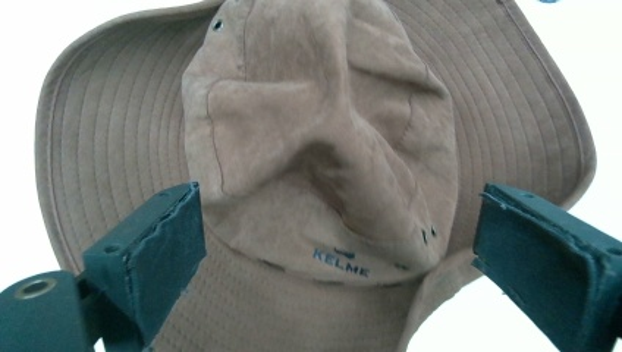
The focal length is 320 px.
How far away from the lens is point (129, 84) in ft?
0.730

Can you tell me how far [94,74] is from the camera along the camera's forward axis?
0.213 metres

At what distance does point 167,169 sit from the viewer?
22.6 centimetres

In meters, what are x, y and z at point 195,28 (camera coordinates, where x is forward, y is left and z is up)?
(0.230, 0.083, 0.107)

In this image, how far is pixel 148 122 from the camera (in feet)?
0.743

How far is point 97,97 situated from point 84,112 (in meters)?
0.013

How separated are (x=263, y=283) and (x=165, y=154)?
114 mm

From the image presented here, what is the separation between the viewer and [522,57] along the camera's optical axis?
0.799ft

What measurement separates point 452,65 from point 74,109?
280mm

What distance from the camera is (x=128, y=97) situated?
0.222 metres

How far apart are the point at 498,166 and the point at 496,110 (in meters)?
0.044

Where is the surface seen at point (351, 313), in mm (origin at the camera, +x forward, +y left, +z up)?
(215, -28, -93)

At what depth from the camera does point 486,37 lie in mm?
252

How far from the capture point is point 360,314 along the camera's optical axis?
0.704 feet

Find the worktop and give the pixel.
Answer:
[22,44]
